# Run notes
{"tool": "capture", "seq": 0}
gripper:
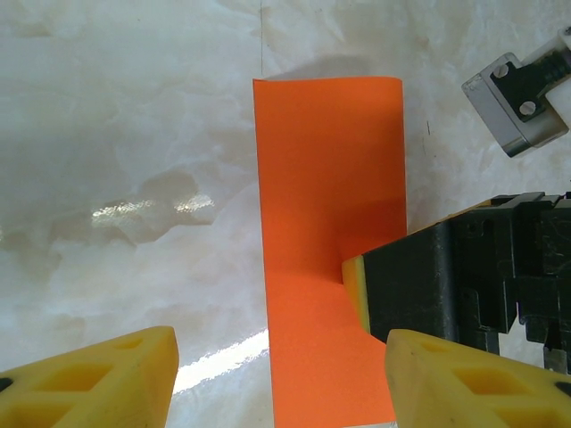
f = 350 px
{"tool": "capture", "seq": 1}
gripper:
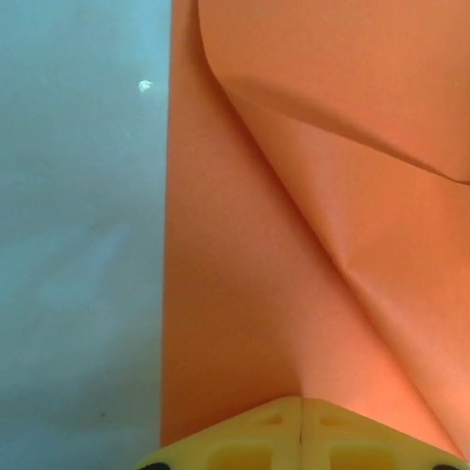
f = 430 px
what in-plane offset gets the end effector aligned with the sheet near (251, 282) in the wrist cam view 9 mm left; 35 mm up
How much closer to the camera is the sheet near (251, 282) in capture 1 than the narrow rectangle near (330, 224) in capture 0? 124 mm
